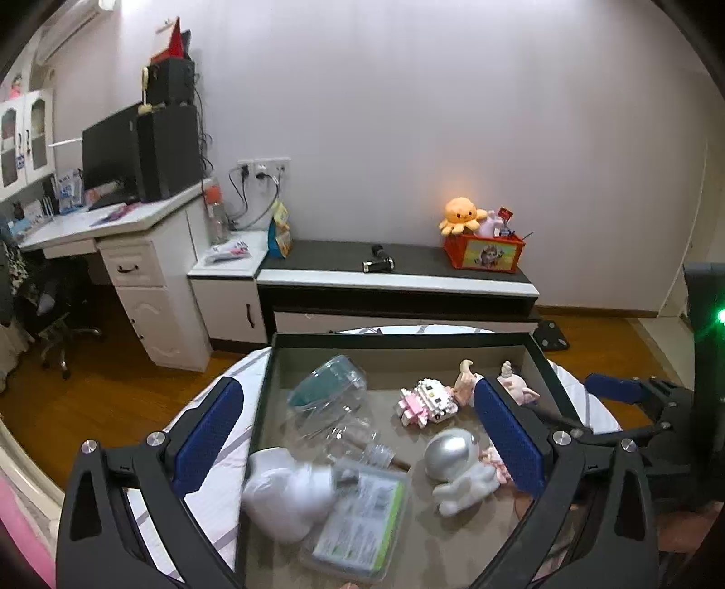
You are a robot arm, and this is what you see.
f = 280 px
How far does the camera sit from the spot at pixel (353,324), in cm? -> Roughly 109.7 centimetres from the viewpoint.
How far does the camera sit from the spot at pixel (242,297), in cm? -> Roughly 103.3 centimetres from the viewpoint.
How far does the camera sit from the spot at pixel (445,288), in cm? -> Roughly 101.8 centimetres from the viewpoint.
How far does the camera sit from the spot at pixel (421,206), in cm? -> Roughly 121.5 centimetres from the viewpoint.
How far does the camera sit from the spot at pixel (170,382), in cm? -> Roughly 103.0 centimetres from the viewpoint.
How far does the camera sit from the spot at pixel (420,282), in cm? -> Roughly 104.0 centimetres from the viewpoint.
